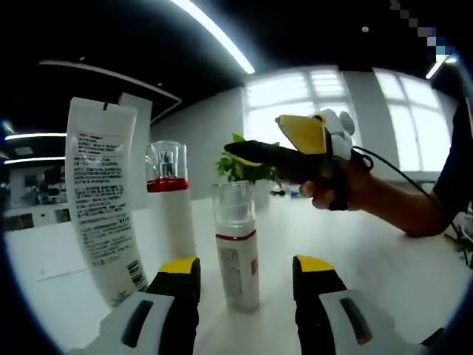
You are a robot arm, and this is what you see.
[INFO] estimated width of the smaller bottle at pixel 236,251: 3 centimetres
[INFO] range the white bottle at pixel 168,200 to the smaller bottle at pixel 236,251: 7 centimetres
